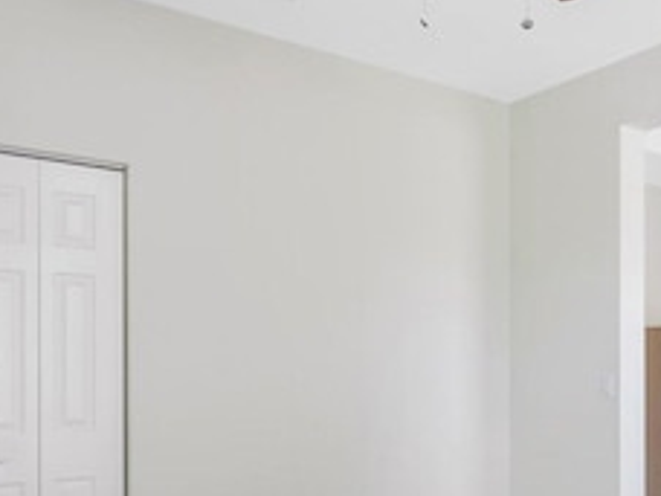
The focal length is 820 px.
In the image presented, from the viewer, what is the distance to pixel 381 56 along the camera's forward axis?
4258mm

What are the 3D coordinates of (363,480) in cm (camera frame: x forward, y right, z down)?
(404, 18, 118)

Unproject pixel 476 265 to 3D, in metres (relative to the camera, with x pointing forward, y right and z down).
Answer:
(4.57, 0.85, 0.11)

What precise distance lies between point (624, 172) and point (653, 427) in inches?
99.4

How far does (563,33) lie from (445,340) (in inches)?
65.9

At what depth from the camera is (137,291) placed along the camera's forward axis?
3.65m

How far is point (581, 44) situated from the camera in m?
3.90

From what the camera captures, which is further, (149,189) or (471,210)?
(471,210)

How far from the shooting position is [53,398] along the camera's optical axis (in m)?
3.48

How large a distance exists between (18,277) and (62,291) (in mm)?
161

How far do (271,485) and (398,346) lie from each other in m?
0.98

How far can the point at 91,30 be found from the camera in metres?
3.73

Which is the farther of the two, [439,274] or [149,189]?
[439,274]

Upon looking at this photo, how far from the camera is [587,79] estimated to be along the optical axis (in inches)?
168

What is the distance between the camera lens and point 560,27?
12.2 feet

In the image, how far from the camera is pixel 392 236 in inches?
170

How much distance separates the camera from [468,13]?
12.0 ft

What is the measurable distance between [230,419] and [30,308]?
0.92 meters

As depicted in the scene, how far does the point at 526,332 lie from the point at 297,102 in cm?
173

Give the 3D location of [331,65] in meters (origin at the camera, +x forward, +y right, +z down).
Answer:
(4.26, 0.05, -0.87)

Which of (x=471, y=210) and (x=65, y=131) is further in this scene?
(x=471, y=210)
